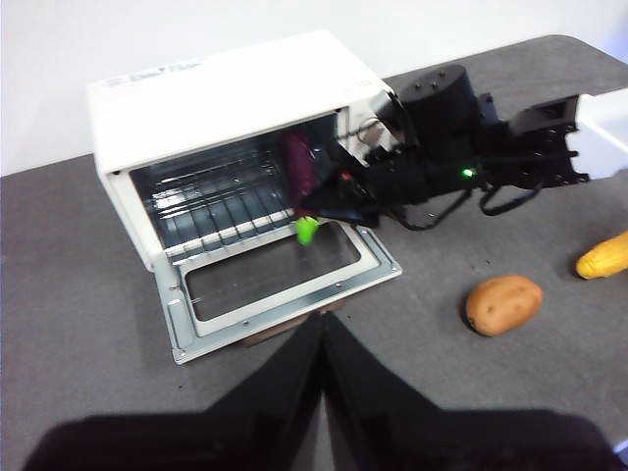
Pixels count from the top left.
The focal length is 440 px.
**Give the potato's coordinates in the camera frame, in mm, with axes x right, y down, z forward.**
[209, 78, 515]

